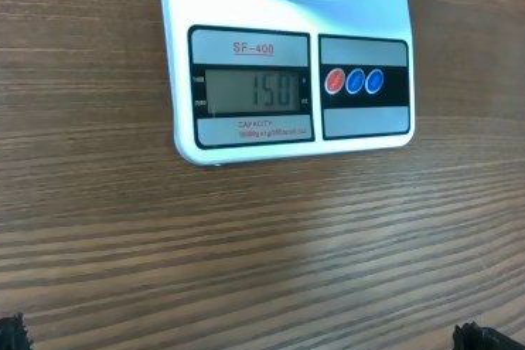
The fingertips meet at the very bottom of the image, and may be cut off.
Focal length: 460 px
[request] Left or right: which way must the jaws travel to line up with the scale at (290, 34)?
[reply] Right, that's it.
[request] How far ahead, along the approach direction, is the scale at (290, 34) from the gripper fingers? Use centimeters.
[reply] Around 16.8 cm to go.
